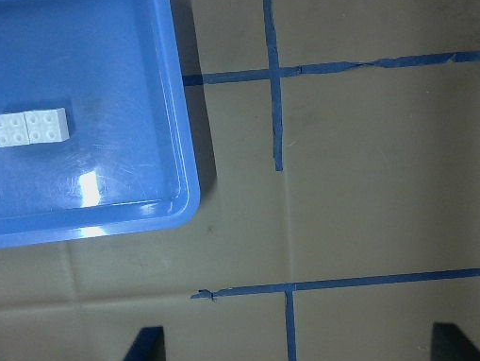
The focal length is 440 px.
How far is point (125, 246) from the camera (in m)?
0.486
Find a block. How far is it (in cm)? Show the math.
Position in the image: (8, 126)
Edge pixels: (8, 113), (12, 145)
Apparent span = √((12 − 8)² + (145 − 113)²) = 32 px
True span ≈ 3.2 cm
Distance = focal length × true span ÷ apparent span = 440 × 3.2 ÷ 32 = 44.0 cm
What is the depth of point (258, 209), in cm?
47.6
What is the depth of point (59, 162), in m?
0.461
